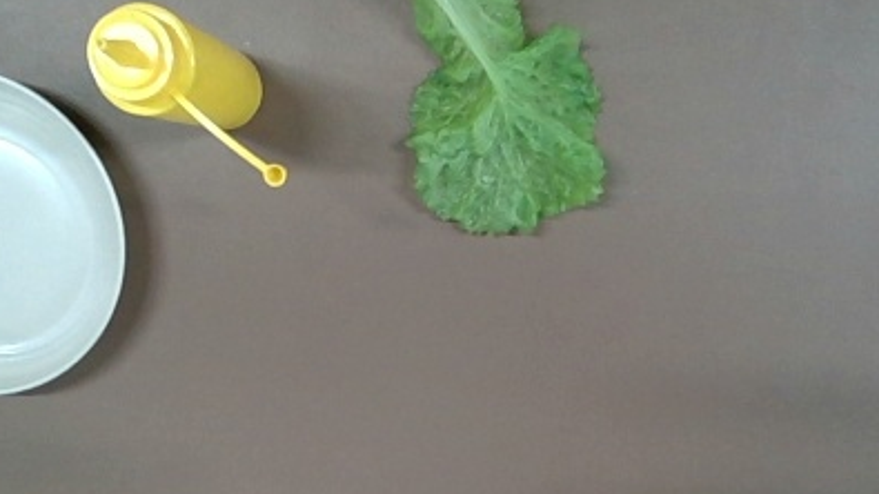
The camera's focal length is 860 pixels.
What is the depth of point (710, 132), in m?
0.499
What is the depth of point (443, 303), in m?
0.534
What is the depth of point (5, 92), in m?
0.501
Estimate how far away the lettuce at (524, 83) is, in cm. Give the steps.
Actual size ≈ 10.2 cm
Edge pixels: (417, 92), (592, 78)
Apparent size = √((592 - 417)² + (92 - 78)²) = 176 px
Depth = focal length × actual size / apparent size = 860 × 10.2 / 176 = 49.8 cm
